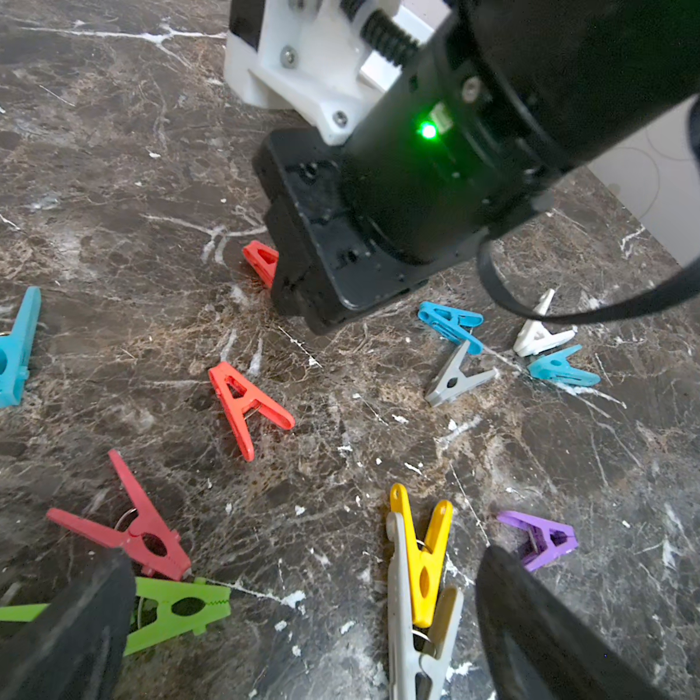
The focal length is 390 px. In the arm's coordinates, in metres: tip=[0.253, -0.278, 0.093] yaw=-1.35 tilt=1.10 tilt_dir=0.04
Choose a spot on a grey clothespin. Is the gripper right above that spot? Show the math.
Grey clothespin: pixel (409, 662)
Going straight down, the gripper lands at: (235, 596)
Error right in the image ≈ 0.070 m
Error up in the image ≈ -0.021 m
Image right, in the arm's axes = (cos(yaw), sin(yaw)) = (cos(-1.35), sin(-1.35)) = (0.219, -0.976)
Image up, in the arm's axes = (-sin(yaw), cos(yaw)) = (0.976, 0.219)
Move = error right × image right + error up × image up = 0.070 × (0.219, -0.976) + (-0.021) × (0.976, 0.219) = (-0.005, -0.073) m
New position = tip + move = (0.253, -0.278) + (-0.005, -0.073) = (0.248, -0.351) m
Distance to move = √((-0.005)² + (-0.073)²) = 0.073 m
Lined up (within 0.02 m)? 0.073 ≥ 0.02, so no
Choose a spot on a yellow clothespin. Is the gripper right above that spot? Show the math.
Yellow clothespin: pixel (425, 560)
Going straight down, the gripper lands at: (235, 596)
Error right in the image ≈ 0.084 m
Error up in the image ≈ 0.015 m
Image right, in the arm's axes = (cos(yaw), sin(yaw)) = (cos(-1.35), sin(-1.35)) = (0.219, -0.976)
Image up, in the arm's axes = (-sin(yaw), cos(yaw)) = (0.976, 0.219)
Move = error right × image right + error up × image up = 0.084 × (0.219, -0.976) + 0.015 × (0.976, 0.219) = (0.033, -0.079) m
New position = tip + move = (0.253, -0.278) + (0.033, -0.079) = (0.286, -0.357) m
Distance to move = √(0.033² + (-0.079)²) = 0.086 m
Lined up (within 0.02 m)? 0.086 ≥ 0.02, so no
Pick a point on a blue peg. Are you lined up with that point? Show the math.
Blue peg: pixel (5, 351)
Going straight down, the gripper lands at: (235, 596)
Error right in the image ≈ -0.110 m
Error up in the image ≈ 0.083 m
Image right, in the arm's axes = (cos(yaw), sin(yaw)) = (cos(-1.35), sin(-1.35)) = (0.219, -0.976)
Image up, in the arm's axes = (-sin(yaw), cos(yaw)) = (0.976, 0.219)
Move = error right × image right + error up × image up = -0.110 × (0.219, -0.976) + 0.083 × (0.976, 0.219) = (0.057, 0.126) m
New position = tip + move = (0.253, -0.278) + (0.057, 0.126) = (0.310, -0.152) m
Distance to move = √(0.057² + 0.126²) = 0.138 m
Lined up (within 0.02 m)? 0.138 ≥ 0.02, so no
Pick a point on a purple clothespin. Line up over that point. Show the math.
Purple clothespin: pixel (553, 535)
Going straight down, the gripper lands at: (235, 596)
Error right in the image ≈ 0.179 m
Error up in the image ≈ 0.032 m
Image right, in the arm's axes = (cos(yaw), sin(yaw)) = (cos(-1.35), sin(-1.35)) = (0.219, -0.976)
Image up, in the arm's axes = (-sin(yaw), cos(yaw)) = (0.976, 0.219)
Move = error right × image right + error up × image up = 0.179 × (0.219, -0.976) + 0.032 × (0.976, 0.219) = (0.070, -0.168) m
New position = tip + move = (0.253, -0.278) + (0.070, -0.168) = (0.323, -0.446) m
Distance to move = √(0.070² + (-0.168)²) = 0.182 m
Lined up already (within 0.02 m)? 0.182 ≥ 0.02, so no
